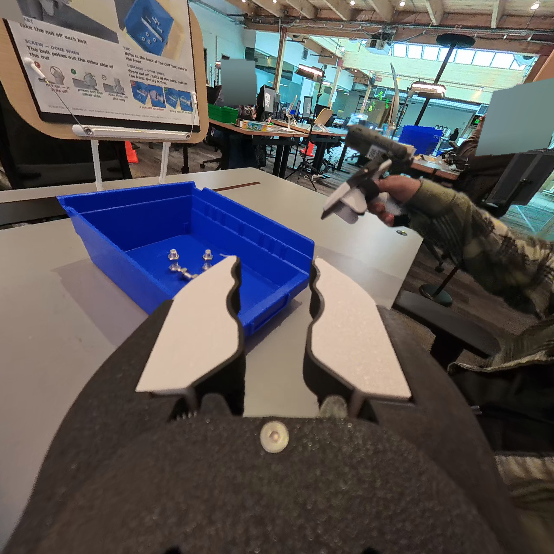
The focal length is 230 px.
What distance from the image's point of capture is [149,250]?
0.415 meters

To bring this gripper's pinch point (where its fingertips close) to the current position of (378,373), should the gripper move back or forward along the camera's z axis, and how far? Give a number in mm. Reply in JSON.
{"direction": "back", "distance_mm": 77}

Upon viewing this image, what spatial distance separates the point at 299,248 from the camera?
357 millimetres

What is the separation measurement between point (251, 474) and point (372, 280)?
484mm

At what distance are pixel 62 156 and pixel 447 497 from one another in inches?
59.08

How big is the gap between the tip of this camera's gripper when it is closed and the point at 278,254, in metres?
0.239

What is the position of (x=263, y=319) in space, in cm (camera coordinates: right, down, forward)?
(-1.8, 5.4, 29.5)

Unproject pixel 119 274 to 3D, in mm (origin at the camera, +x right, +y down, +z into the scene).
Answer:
(-199, -3, 293)

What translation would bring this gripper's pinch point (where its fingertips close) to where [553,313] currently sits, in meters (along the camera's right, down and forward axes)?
(0.407, 0.064, 0.198)

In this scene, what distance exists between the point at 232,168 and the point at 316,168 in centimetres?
190.9

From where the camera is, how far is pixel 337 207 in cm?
45.4

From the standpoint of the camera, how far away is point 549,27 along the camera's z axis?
443.7 cm

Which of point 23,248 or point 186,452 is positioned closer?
point 186,452

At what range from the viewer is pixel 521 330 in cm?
171.0

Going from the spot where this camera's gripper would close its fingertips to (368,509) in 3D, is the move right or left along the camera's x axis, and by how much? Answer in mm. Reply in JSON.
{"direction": "right", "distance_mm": 17}

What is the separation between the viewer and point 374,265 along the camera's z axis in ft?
1.757

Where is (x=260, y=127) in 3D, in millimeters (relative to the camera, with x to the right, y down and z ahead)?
(-170, -1588, 2462)

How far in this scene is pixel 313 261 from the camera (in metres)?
0.121

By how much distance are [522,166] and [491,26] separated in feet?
20.578

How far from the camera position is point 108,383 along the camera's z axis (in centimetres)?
6.2

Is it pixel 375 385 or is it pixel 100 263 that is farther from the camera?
pixel 100 263

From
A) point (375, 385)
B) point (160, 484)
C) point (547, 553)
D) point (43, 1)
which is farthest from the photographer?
point (43, 1)

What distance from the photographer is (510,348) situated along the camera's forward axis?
34.6 cm

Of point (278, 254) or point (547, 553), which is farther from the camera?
point (278, 254)

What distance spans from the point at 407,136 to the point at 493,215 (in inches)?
42.56

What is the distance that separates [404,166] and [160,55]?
50.7 centimetres

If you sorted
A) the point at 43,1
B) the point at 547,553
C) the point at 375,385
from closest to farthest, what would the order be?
the point at 375,385
the point at 547,553
the point at 43,1
